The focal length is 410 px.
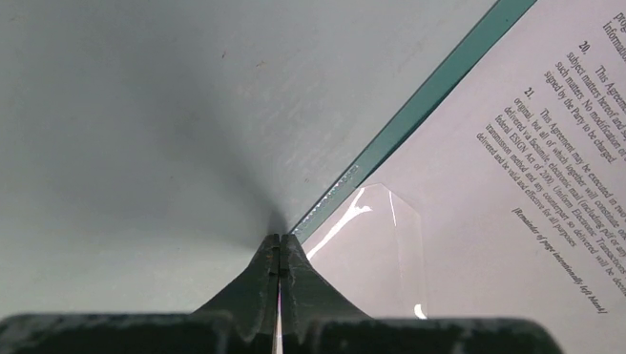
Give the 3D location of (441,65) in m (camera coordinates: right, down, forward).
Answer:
(0.040, -0.035, 0.133)

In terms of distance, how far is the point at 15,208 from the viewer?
10.5 cm

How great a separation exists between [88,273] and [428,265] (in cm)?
13.5

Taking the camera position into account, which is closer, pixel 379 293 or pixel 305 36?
pixel 305 36

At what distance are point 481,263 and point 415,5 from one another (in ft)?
0.389

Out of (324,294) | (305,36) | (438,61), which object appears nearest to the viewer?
(324,294)

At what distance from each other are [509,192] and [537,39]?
0.060 metres

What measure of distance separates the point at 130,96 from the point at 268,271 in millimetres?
57

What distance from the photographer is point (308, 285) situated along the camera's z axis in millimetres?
94

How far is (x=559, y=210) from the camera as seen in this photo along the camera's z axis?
18.2 centimetres

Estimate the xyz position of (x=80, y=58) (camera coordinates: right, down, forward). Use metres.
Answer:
(-0.055, -0.028, 0.093)

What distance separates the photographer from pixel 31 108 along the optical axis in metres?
0.094

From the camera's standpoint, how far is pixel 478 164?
160mm

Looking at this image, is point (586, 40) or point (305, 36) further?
point (586, 40)

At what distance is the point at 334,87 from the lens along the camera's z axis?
123mm

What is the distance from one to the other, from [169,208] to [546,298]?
0.181 meters

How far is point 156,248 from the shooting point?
5.08 inches

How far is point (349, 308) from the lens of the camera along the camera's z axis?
0.082 m

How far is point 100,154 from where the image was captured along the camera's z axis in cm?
10.6

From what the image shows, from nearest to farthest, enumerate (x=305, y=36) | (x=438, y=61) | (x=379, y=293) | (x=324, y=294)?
(x=324, y=294) < (x=305, y=36) < (x=438, y=61) < (x=379, y=293)

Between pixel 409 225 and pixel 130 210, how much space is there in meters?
0.105

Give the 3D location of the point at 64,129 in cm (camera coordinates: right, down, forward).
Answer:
(-6.3, -1.2, 10.0)

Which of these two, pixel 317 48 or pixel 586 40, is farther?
pixel 586 40
